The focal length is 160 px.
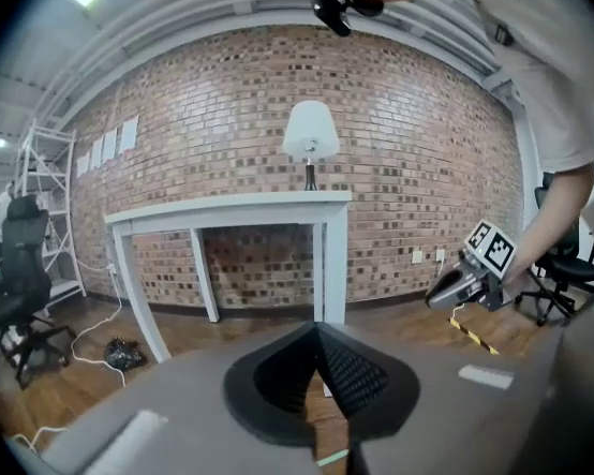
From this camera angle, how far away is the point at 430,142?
89.2cm

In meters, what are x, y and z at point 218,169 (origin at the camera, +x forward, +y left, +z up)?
(0.932, 0.496, 0.421)

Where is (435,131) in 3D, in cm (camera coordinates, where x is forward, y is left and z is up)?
(87.7, -107.3, 86.2)

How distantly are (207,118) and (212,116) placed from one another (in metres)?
0.040

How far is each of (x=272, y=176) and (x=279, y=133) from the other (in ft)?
0.907

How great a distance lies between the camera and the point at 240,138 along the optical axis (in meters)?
0.905

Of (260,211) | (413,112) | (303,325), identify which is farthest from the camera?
(413,112)

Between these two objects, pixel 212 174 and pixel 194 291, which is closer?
pixel 212 174

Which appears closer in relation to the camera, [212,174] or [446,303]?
[446,303]

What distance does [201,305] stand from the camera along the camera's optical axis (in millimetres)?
1060

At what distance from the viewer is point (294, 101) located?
0.868m

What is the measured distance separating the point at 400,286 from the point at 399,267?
0.532 ft

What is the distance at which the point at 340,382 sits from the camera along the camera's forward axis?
0.071 meters

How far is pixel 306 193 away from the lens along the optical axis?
0.348 metres

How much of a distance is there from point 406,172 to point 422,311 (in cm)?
102.1

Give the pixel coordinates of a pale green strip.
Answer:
[333, 458]

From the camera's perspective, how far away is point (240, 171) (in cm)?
93.5

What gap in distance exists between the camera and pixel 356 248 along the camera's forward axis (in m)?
1.003
